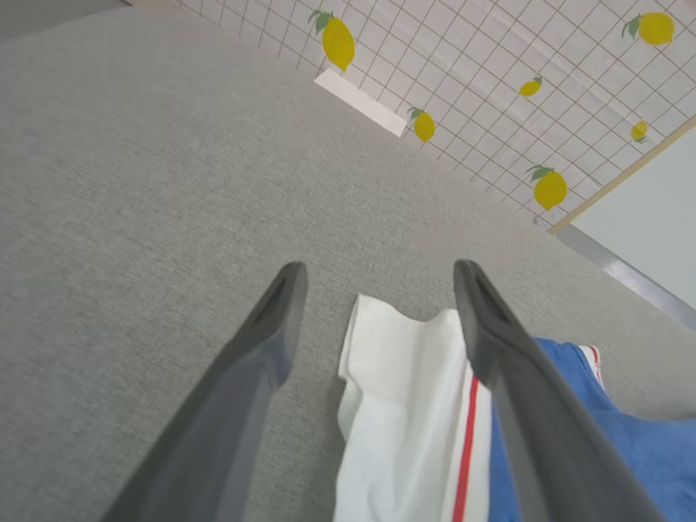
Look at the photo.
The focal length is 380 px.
[request] The surface at (671, 37) is how far from the surface at (314, 434)?
[reply] 34.1 in
[request] Is the surface at (49, 225) nearer the camera than the surface at (653, 165) is? Yes or no?
[reply] yes
[request] From where this photo was taken, how far away is the surface at (671, 37)?
[reply] 23.7 in
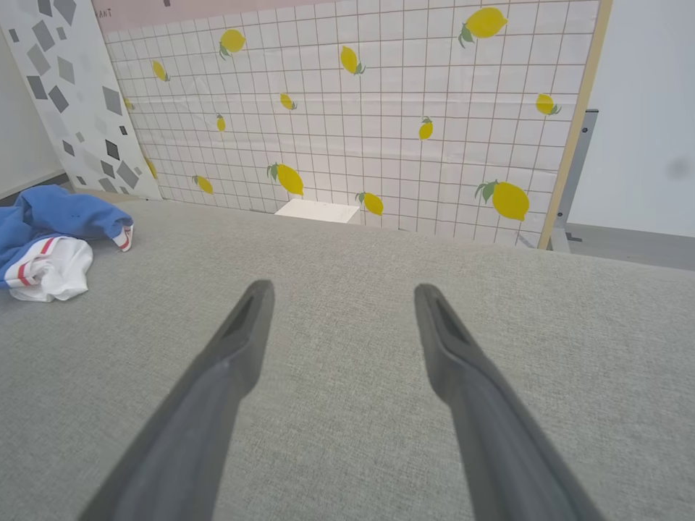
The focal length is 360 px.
[request] The surface at (449, 349) is how far from the surface at (191, 119)?
[reply] 46.2 in
[request] Is the surface at (449, 349) nearer the camera than the surface at (191, 119) is? Yes or no?
[reply] yes
[request] From where this photo was taken, how far away is the surface at (153, 386)?
[reply] 9.8 in
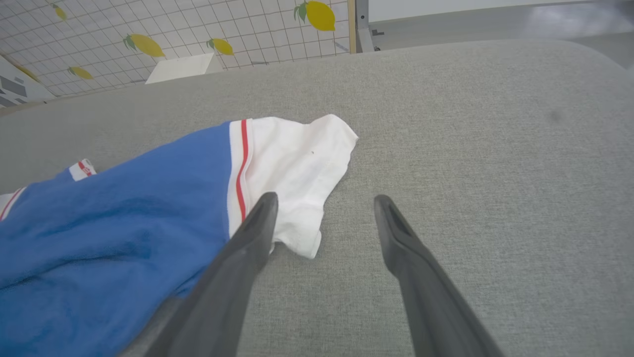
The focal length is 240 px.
[request] The surface at (174, 110) is how far from the surface at (167, 77)?
[reply] 24.3 in
[request] Is the surface at (341, 43) nearer the camera than the surface at (174, 110) is? Yes or no?
[reply] no
[request] From where this photo was taken, how far away is the surface at (167, 77)?
[reply] 31.0 in
